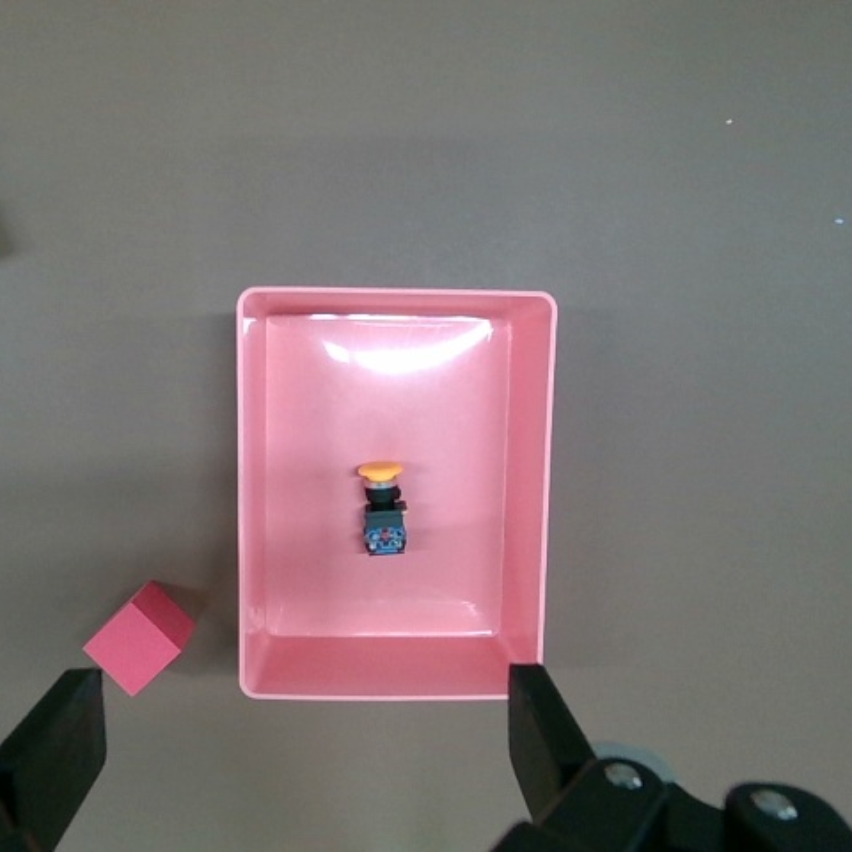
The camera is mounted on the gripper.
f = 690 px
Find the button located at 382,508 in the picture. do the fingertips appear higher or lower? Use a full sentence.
In the picture, the fingertips appear lower than the button located at 382,508.
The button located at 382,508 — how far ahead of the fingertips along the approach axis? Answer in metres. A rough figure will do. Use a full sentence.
Along the gripper's pointing direction, the button located at 382,508 lies ahead of the fingertips by 0.43 m.
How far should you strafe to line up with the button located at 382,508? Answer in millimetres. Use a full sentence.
The lateral move that lines the hand up with the button located at 382,508 is 41 mm right.
